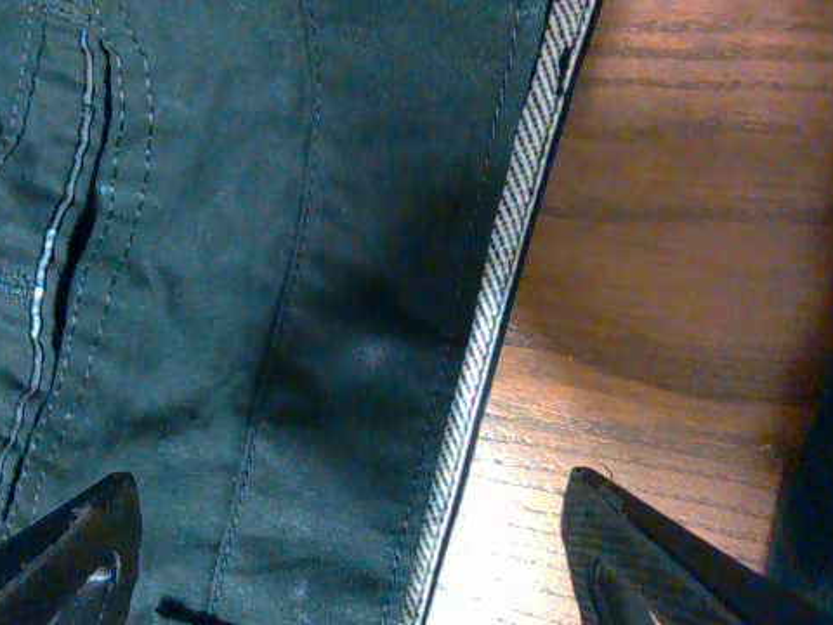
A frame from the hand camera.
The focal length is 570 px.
For the jaws to reach the dark fabric at column 245, row 327, they need to travel 2.6 cm left, 0.9 cm up and 5.5 cm forward.
